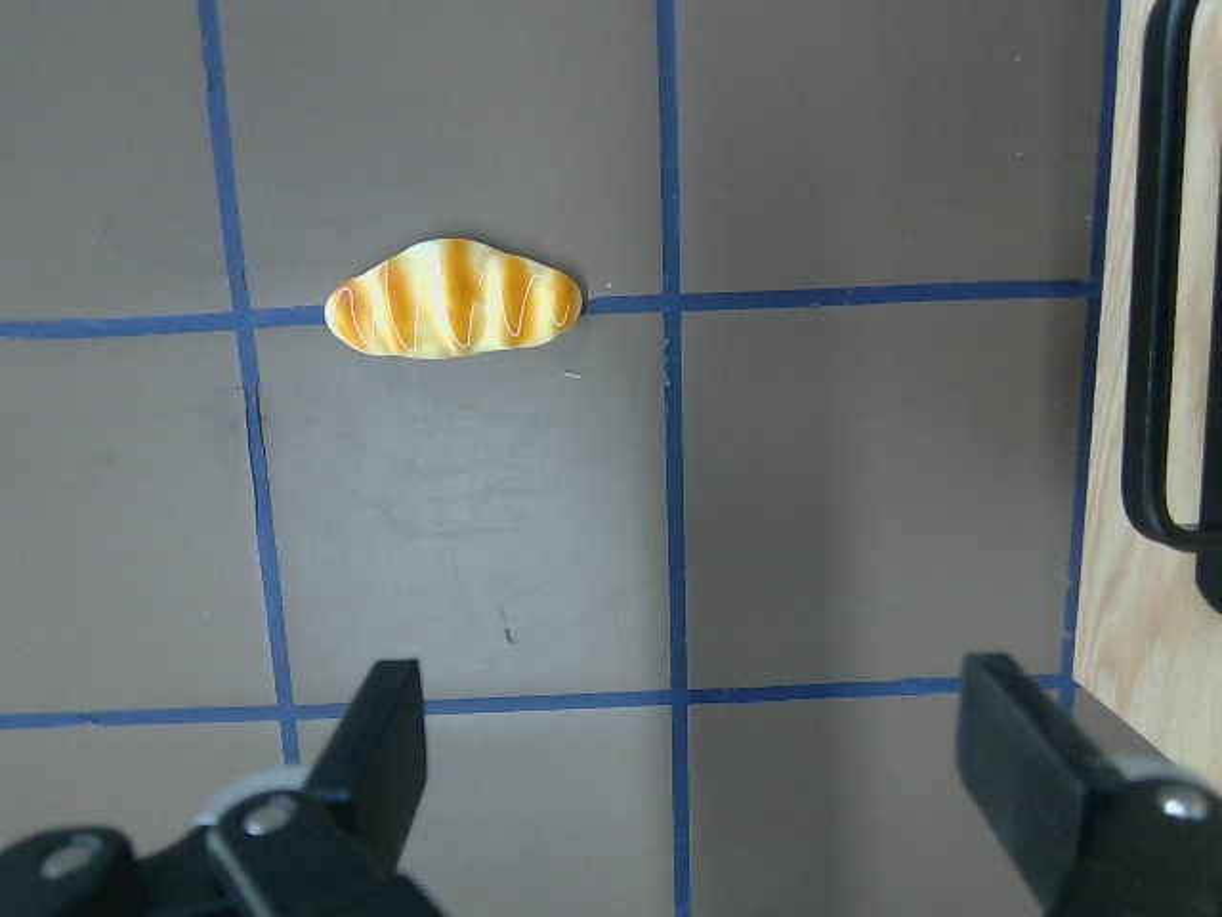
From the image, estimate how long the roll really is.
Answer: Roughly 135 millimetres.
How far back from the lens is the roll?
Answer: I'd say 469 millimetres.
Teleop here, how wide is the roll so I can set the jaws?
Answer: About 61 millimetres, judging by the image.
